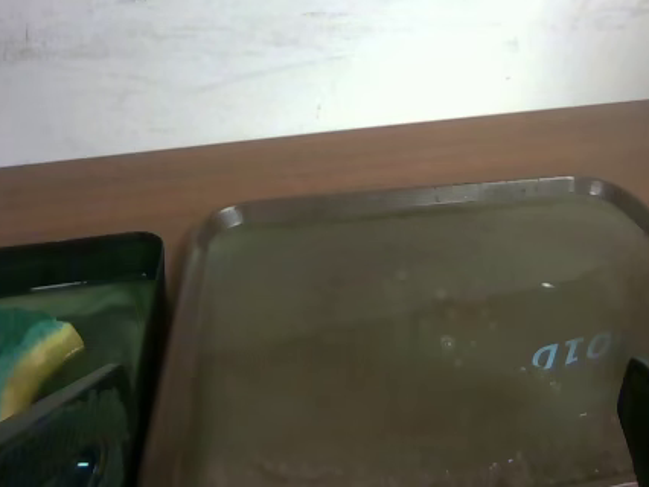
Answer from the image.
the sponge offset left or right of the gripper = Left by 0.218 m.
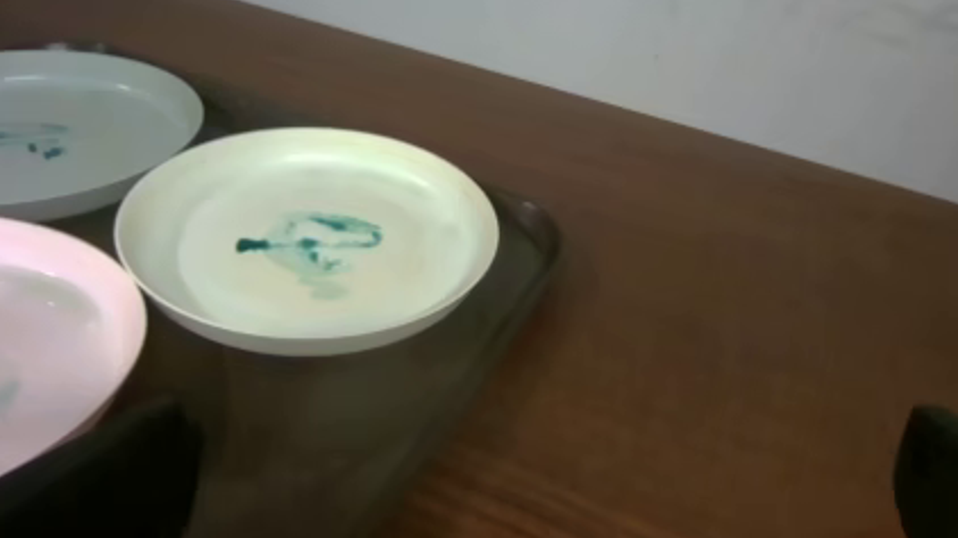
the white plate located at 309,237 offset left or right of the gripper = Left by 0.126 m.
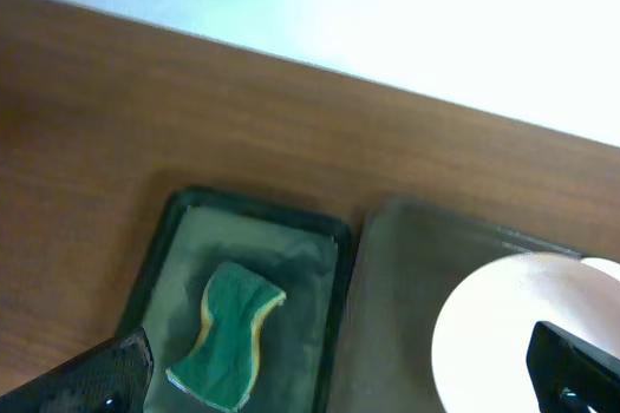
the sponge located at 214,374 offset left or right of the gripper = Left by 0.109 m.
